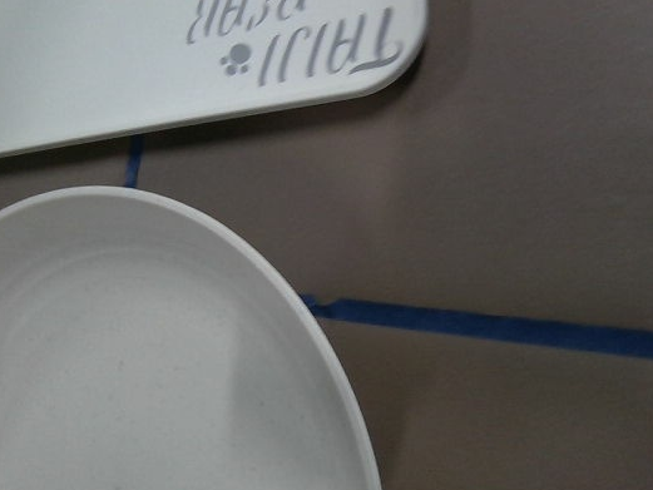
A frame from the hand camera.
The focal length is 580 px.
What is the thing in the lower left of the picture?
It is a white bowl-like dish with a raised rim, partly cut off by the edge of the photo.
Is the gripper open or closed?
Can't tell; no gripper is visible.
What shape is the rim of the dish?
The part of its rim that shows is curved and rounded.
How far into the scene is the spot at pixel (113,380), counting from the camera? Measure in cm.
roughly 21.1 centimeters
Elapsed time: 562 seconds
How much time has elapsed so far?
562 seconds have elapsed.
